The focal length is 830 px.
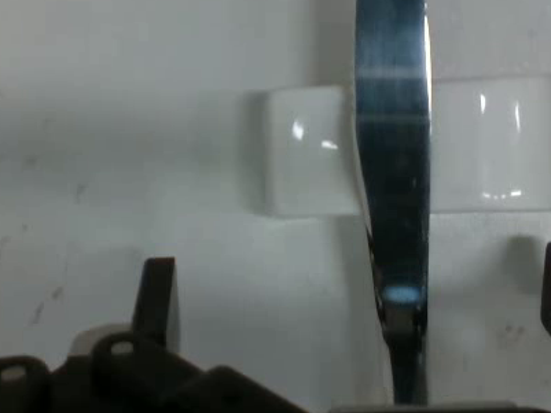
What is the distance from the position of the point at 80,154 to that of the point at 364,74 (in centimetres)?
7.6

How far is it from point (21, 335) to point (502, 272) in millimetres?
123

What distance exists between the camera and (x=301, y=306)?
0.694ft

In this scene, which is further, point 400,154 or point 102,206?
point 102,206

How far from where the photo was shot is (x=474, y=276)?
0.209 meters

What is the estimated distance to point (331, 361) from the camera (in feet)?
0.694

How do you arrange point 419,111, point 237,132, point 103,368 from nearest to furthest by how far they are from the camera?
point 103,368 < point 419,111 < point 237,132

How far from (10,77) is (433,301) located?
12.2 centimetres

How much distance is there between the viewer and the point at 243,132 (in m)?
0.211

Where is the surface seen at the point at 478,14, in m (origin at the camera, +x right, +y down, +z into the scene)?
(0.050, -0.048, 0.208)

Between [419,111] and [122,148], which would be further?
[122,148]

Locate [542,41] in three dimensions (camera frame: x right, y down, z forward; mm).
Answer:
(65, -40, 208)

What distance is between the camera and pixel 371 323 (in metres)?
0.211

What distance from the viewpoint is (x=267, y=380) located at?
0.698 ft

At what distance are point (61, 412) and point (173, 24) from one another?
0.113 metres

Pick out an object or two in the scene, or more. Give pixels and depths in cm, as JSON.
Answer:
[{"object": "table knife", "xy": [393, 121], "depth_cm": 19.0}]

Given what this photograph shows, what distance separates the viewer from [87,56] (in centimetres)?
21.2

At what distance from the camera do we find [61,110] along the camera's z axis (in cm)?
21.3
